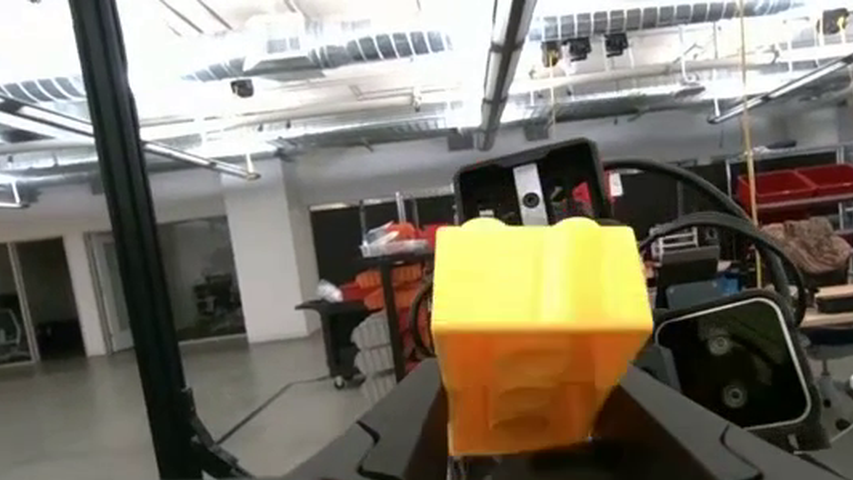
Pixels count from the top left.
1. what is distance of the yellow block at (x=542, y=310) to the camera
Approx. 80 millimeters
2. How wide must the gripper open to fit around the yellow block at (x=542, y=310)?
Approx. 33 millimeters
